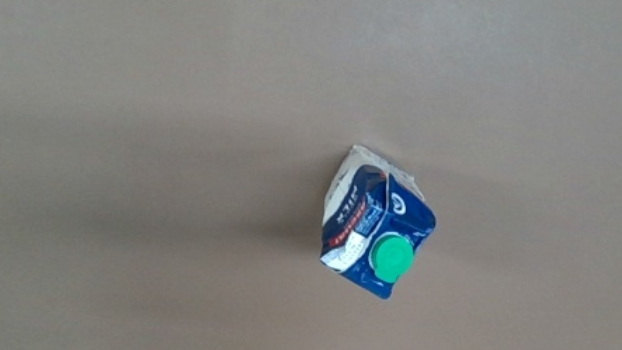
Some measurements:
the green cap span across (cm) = 3.5
